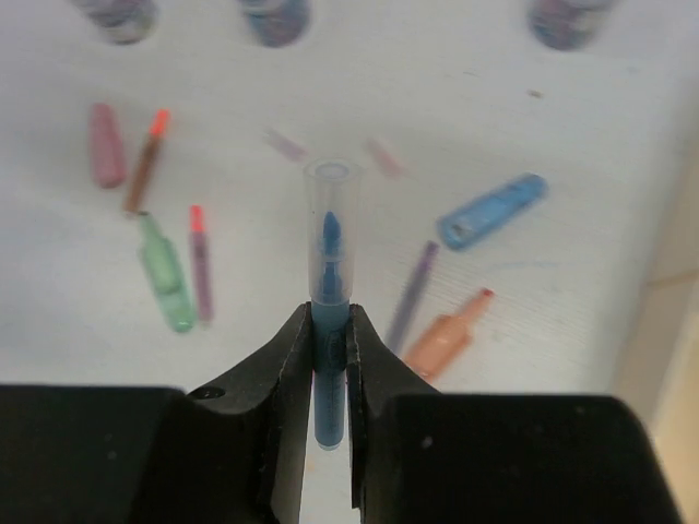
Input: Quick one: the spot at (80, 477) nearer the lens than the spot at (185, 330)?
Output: Yes.
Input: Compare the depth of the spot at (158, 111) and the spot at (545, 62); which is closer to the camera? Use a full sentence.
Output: In this photo, of the spot at (158, 111) and the spot at (545, 62), the one closer to the camera is the spot at (545, 62).
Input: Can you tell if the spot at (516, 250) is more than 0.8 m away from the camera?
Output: No.
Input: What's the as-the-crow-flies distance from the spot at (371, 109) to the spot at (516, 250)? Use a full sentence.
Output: The vector from the spot at (371, 109) to the spot at (516, 250) has a length of 0.167 m.
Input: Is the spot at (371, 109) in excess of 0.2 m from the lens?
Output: Yes.
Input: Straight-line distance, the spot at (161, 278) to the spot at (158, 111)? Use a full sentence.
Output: Between the spot at (161, 278) and the spot at (158, 111), the distance is 0.163 m.
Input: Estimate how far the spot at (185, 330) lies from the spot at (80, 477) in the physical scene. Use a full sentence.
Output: A string stretched from the spot at (80, 477) to the spot at (185, 330) would measure 0.352 m.
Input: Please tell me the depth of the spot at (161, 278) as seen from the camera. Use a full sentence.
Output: The spot at (161, 278) has a depth from the camera of 0.362 m.
